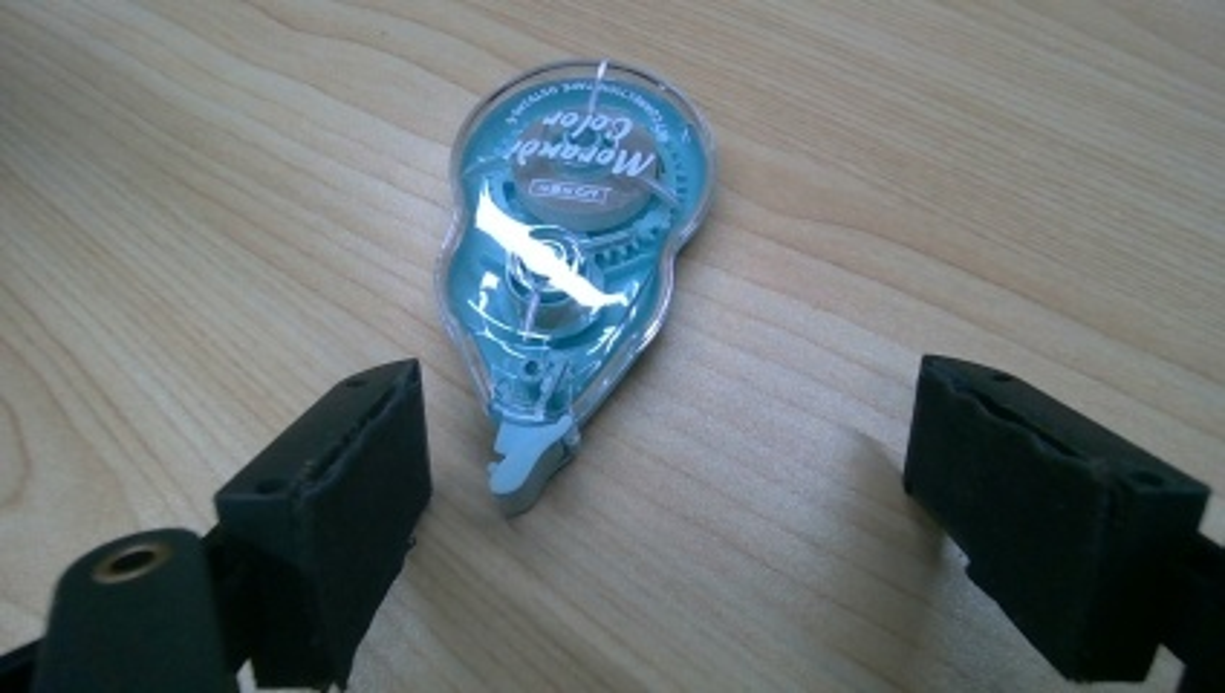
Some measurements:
- Let me know the depth of the correction tape dispenser at (585,151).
A) 20.1 cm
B) 7.0 cm
C) 11.8 cm
D) 4.1 cm
- C
- Could you tell me whether the correction tape dispenser at (585,151) would fit into a gap 2 cm wide?
A) No
B) Yes
- A
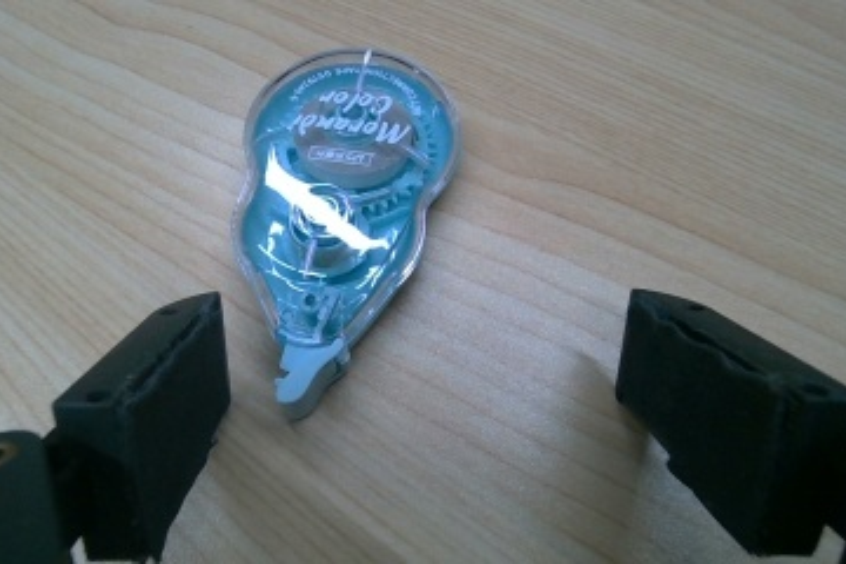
- Let me know the depth of the teal correction tape dispenser at (351,121).
A) 1.3 cm
B) 2.7 cm
C) 5.6 cm
D) 11.8 cm
- D
- Could you tell me whether the teal correction tape dispenser at (351,121) would fit into a gap 10 cm wide?
A) Yes
B) No
- A
